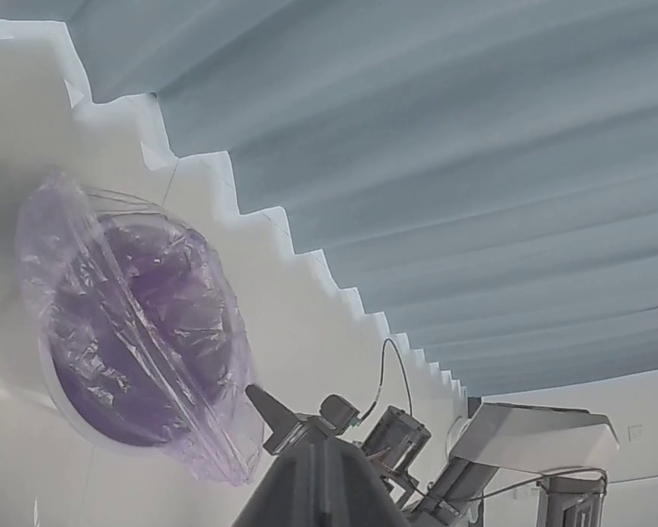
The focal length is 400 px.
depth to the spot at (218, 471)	35 cm
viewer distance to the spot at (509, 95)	55 cm
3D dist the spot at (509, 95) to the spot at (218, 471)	63 cm
